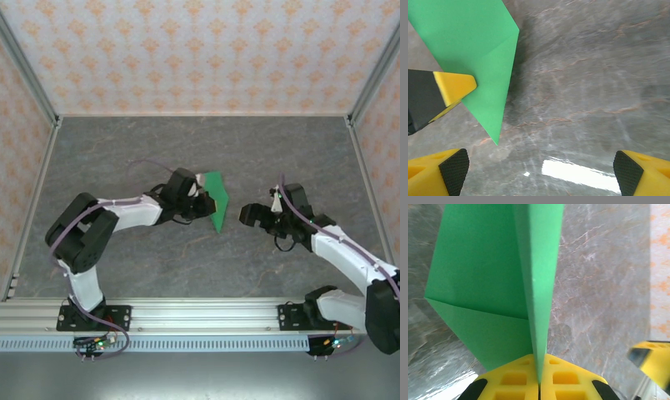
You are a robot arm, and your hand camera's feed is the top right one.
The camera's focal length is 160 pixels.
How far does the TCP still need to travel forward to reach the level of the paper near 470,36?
Roughly 11.5 centimeters.
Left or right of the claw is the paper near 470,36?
Left.
